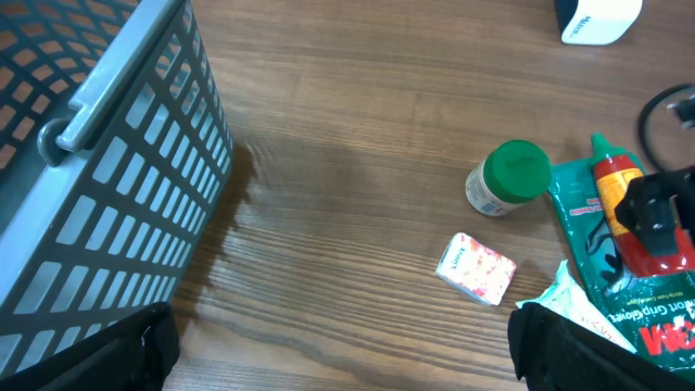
How far is the glossy red bottle laterally from where the fingertips are, in millimetres? Answer: right 307
How far is the jar laterally from where the fingertips are, in millimetres? Answer: right 167
Compute the distance along the gripper's forward axis from the finger tips to the glossy red bottle. (in millimetres) Digits only. Answer: 302
